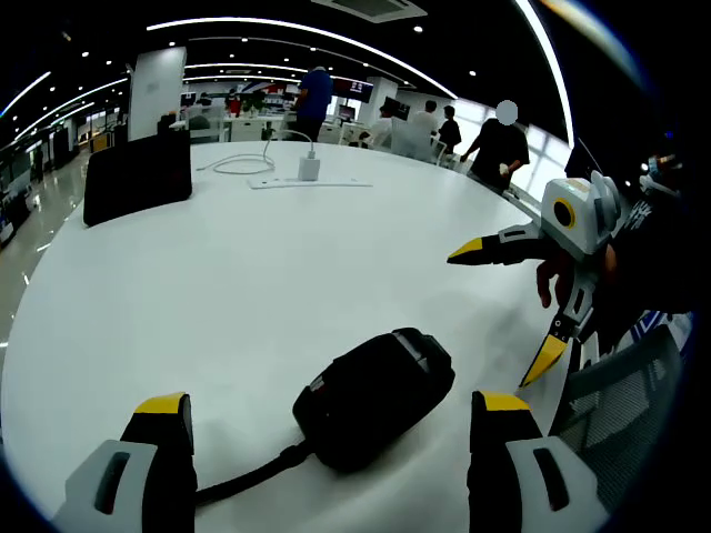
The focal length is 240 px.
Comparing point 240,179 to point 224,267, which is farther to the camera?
point 240,179

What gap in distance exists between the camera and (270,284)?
22.5 centimetres

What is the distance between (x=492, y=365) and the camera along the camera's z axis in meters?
0.201

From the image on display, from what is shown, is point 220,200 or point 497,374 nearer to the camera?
point 497,374

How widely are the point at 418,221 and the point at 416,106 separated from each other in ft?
22.116

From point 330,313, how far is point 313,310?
1.6cm

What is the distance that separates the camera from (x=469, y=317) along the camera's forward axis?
252mm

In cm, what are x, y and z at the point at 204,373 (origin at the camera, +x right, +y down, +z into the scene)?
(-10.2, 6.8, 14.3)

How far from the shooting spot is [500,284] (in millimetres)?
331

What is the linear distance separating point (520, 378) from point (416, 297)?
0.161 metres

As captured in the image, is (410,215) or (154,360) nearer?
(154,360)

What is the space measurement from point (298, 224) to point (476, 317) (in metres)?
0.267

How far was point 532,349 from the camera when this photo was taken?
231mm

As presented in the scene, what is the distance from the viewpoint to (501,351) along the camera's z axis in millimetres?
218

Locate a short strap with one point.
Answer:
[250, 479]

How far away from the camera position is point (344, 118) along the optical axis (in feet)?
9.770

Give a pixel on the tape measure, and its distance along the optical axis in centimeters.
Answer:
(378, 393), 9.4 centimeters

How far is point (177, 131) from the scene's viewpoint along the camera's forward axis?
0.932ft

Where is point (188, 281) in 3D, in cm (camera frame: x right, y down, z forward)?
(-15.7, 0.0, 20.2)
